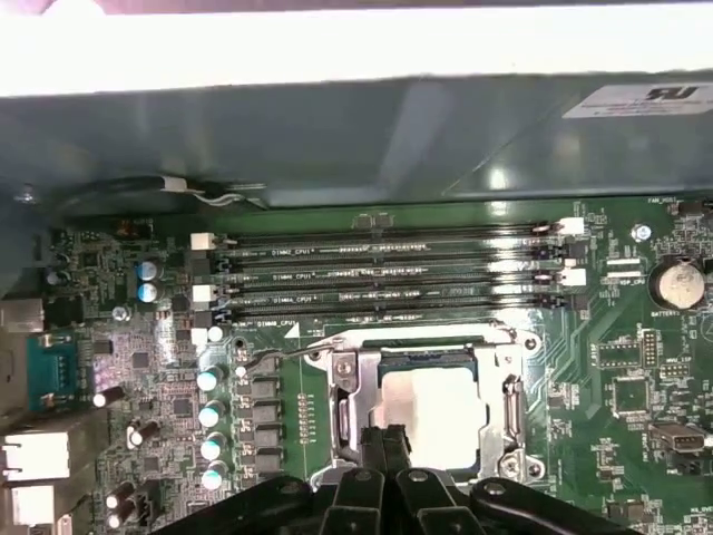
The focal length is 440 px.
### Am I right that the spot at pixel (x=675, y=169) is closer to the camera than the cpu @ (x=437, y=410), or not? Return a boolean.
True

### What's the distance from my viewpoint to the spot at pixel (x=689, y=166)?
About 146 millimetres.

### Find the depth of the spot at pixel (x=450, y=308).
About 191 millimetres.

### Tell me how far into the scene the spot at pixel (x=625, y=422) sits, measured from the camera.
About 195 millimetres.

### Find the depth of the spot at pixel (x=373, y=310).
About 190 millimetres.

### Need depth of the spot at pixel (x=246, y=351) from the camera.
About 190 millimetres.

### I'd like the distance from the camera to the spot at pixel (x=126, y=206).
About 170 millimetres.

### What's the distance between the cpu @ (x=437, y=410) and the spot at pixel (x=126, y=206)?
About 149 millimetres.

